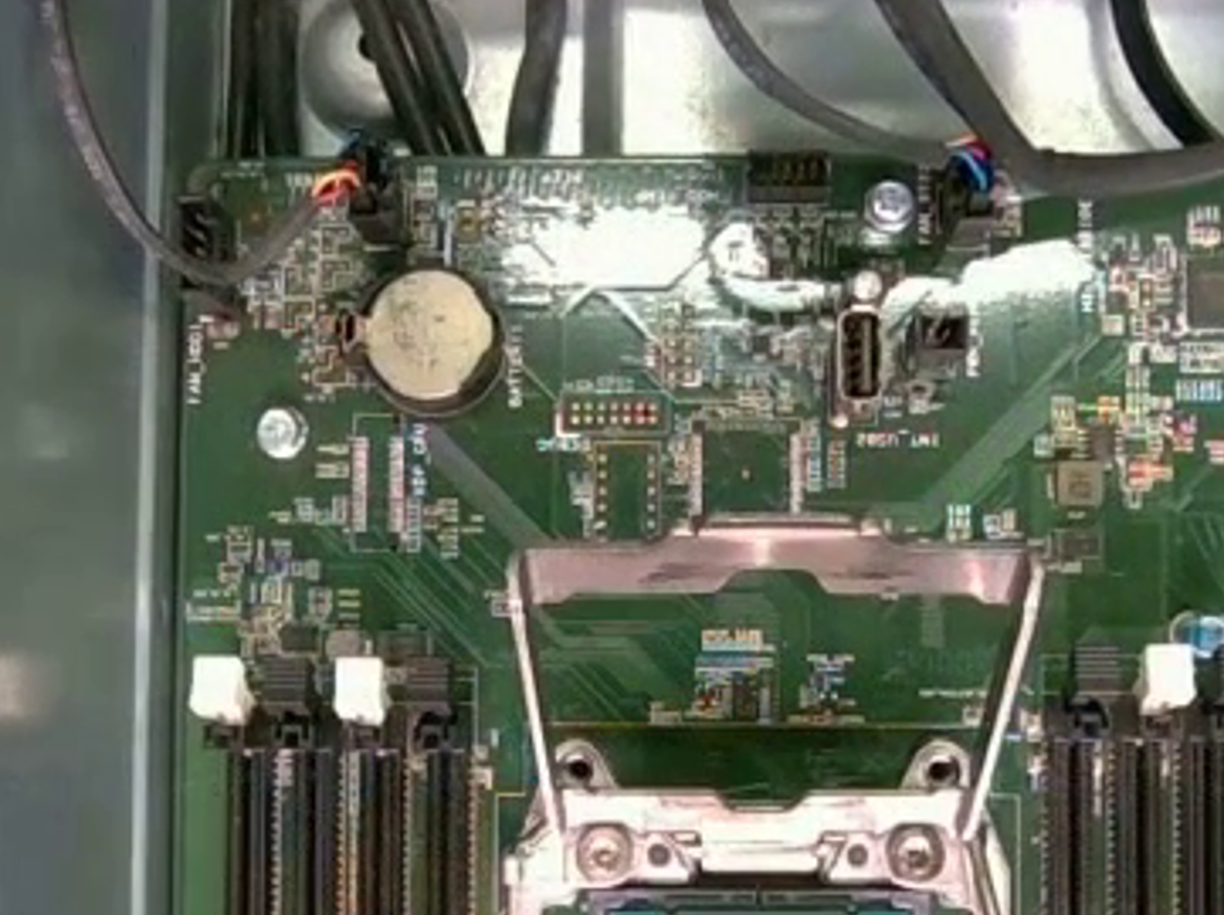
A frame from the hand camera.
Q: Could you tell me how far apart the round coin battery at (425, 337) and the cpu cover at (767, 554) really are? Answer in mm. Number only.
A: 62
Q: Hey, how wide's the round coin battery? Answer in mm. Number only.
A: 23
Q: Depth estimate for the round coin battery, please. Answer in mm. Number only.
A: 204
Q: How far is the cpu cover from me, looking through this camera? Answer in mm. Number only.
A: 205
